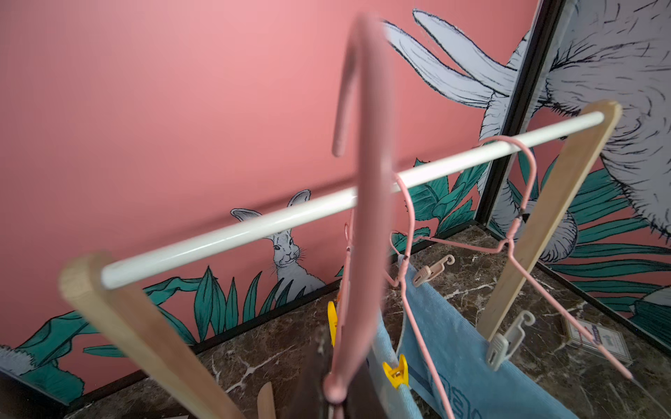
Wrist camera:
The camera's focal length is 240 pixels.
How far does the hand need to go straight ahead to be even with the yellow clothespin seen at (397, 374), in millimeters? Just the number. 87
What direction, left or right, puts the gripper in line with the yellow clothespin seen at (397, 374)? right
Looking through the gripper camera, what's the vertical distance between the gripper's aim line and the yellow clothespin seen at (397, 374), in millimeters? down: 183
